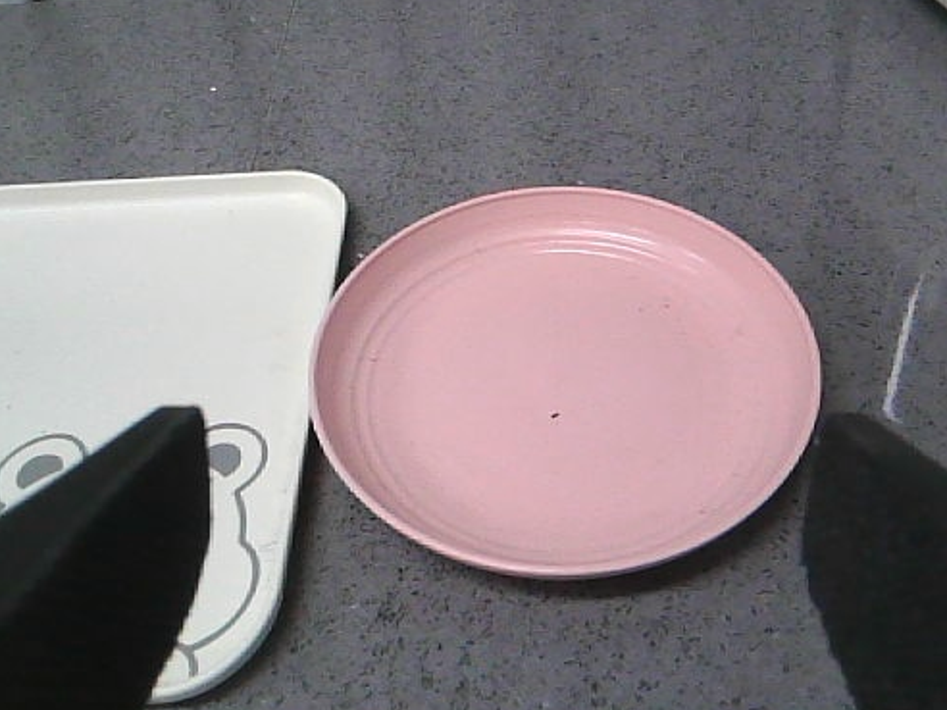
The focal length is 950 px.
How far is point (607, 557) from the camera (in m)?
0.32
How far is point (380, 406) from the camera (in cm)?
37.6
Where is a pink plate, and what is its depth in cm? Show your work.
Position in the image: (566, 378)
Endpoints: (312, 383), (819, 383)
Size in pixels = 819 - 312 = 507 px
Real size ~ 19.0 cm
Depth = focal length * real size / size in pixels = 950 * 19.0 / 507 = 35.6 cm
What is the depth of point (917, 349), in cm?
40.1
